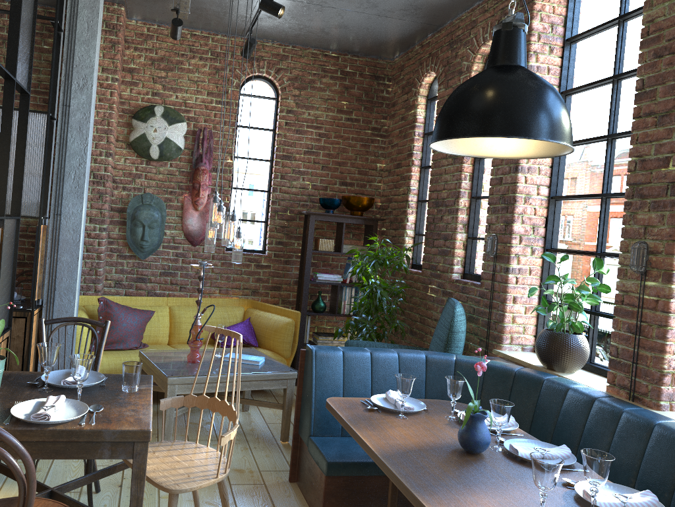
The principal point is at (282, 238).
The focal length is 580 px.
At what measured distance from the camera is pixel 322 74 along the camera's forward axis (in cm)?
586

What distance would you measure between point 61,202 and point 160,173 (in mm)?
1694

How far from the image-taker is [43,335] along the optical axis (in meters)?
3.03

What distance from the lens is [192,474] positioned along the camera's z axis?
2.40 metres

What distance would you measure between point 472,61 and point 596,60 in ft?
3.39

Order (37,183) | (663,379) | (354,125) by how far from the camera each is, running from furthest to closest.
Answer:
(354,125) > (37,183) > (663,379)

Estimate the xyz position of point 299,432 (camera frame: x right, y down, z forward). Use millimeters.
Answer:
(104, 1135, 3400)

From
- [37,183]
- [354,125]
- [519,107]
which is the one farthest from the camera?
[354,125]

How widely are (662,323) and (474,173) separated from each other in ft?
6.80

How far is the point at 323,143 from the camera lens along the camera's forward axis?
5.89m

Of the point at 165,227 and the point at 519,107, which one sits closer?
the point at 519,107

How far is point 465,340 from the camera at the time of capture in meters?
3.88

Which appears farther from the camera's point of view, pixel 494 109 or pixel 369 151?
pixel 369 151

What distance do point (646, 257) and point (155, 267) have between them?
161 inches

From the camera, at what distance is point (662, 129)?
269 cm

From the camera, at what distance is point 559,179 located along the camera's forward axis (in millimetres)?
3784

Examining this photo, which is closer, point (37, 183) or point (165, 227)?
point (37, 183)

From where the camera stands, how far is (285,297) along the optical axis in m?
5.85

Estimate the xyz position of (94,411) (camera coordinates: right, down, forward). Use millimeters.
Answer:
(-708, 653, 2194)

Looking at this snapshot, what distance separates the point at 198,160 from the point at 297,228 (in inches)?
47.3

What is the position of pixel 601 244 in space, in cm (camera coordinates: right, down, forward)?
(186, 4, 338)

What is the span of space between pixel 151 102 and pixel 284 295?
7.47ft

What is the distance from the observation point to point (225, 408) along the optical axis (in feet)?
8.73
